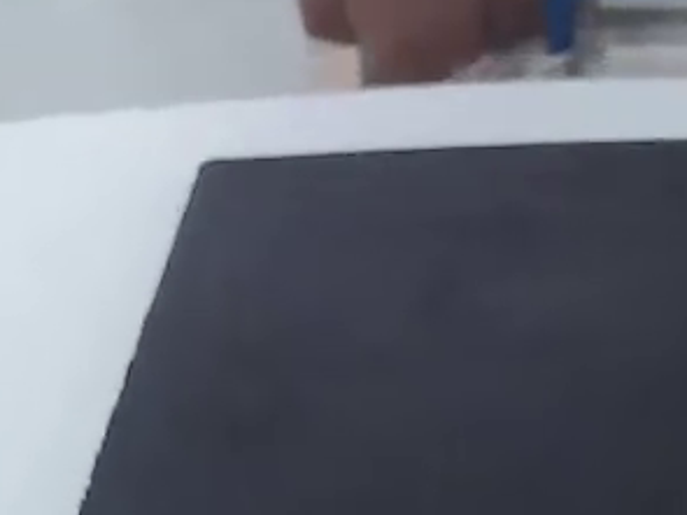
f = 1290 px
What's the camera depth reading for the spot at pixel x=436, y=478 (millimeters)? It's 616 millimeters away.
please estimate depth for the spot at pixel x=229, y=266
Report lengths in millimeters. Estimated at 818 millimeters.
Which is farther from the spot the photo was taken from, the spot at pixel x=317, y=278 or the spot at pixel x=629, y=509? Probably the spot at pixel x=317, y=278.
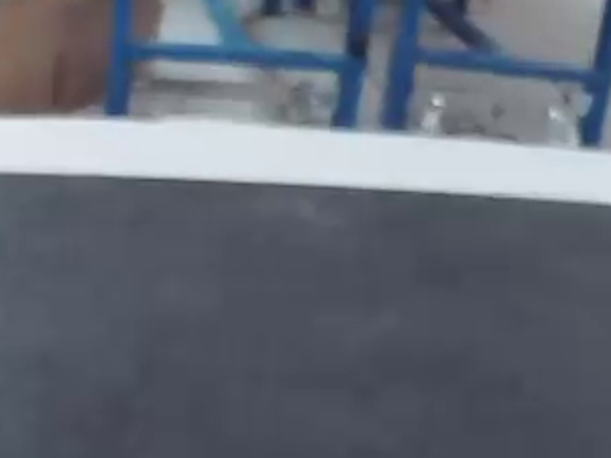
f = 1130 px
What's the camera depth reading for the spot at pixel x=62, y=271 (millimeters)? It's 762 millimeters away.
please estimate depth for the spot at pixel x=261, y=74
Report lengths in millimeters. Estimated at 3499 millimeters.
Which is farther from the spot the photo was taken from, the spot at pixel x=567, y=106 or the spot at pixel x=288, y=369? Probably the spot at pixel x=567, y=106.
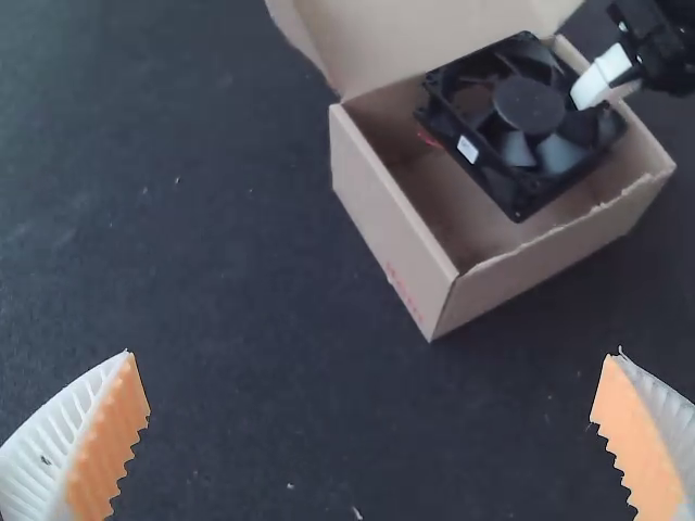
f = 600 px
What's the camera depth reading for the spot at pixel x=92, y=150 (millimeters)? It's 417 millimeters away.
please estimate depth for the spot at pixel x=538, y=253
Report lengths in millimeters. Estimated at 322 millimeters.
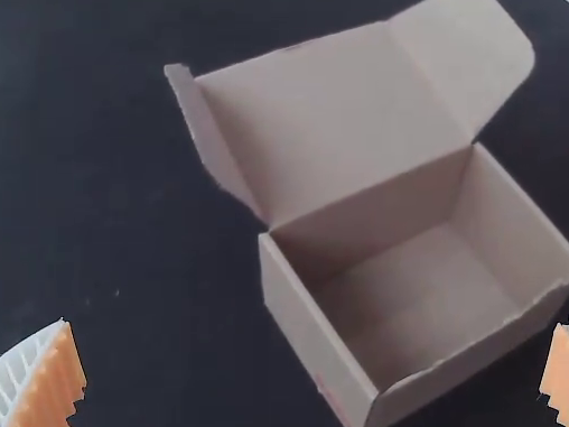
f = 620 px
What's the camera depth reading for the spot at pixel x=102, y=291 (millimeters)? It's 455 millimeters away.
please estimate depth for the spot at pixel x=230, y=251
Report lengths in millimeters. Estimated at 478 millimeters.
